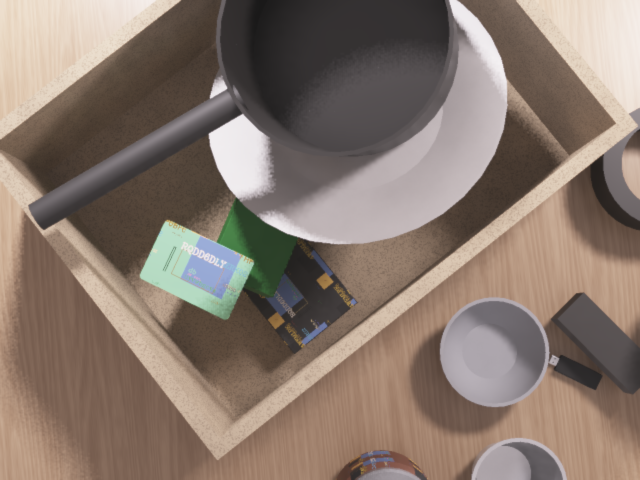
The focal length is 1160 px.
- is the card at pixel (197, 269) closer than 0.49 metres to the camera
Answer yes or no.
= no
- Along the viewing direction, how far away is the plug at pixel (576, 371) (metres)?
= 1.019
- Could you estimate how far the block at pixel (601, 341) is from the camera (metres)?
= 0.996
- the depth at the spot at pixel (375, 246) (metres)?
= 1.032
